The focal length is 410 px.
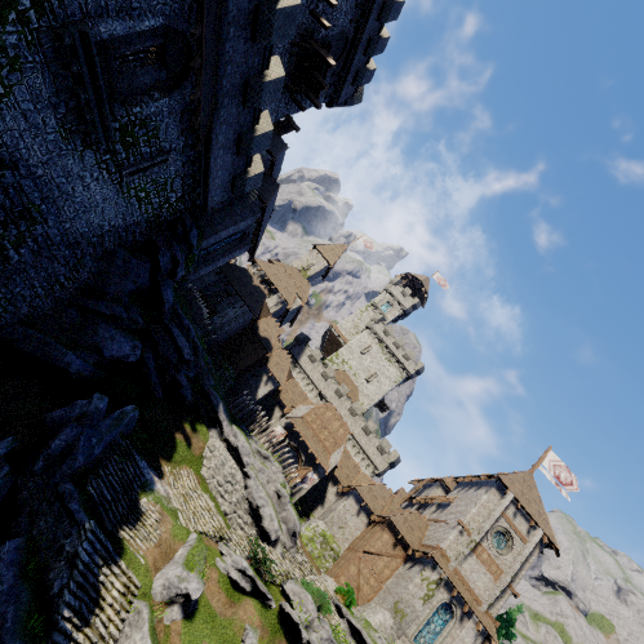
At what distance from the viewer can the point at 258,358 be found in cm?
3891

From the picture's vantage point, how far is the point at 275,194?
29.6 metres

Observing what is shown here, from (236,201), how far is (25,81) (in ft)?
43.1

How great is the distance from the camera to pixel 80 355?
2101 centimetres

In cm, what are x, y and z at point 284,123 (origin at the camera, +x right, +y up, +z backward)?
(-314, 1642, -3261)

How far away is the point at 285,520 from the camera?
30.5m

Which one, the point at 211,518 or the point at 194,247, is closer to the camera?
the point at 194,247

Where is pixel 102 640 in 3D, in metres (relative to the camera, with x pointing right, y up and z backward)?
(-7.92, -11.35, -15.30)

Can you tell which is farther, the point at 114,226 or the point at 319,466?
the point at 319,466

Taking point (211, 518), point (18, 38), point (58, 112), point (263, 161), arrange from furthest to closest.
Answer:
point (263, 161) > point (211, 518) > point (58, 112) > point (18, 38)

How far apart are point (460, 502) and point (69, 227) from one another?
37737mm

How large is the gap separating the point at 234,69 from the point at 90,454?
17.8 metres

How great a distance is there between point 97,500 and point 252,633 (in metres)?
9.95

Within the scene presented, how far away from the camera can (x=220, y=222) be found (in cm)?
2577

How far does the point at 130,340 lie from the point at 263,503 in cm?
1472

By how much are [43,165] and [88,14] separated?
5603 mm

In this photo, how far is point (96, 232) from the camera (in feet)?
61.6

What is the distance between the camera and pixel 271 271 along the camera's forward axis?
46190mm

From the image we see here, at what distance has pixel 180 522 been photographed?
73.3 ft

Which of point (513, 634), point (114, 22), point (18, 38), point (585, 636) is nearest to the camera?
point (18, 38)

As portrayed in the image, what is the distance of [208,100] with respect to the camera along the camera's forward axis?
50.1ft

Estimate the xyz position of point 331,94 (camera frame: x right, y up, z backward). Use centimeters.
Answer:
(67, 1814, -3159)

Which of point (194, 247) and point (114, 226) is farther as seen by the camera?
point (194, 247)
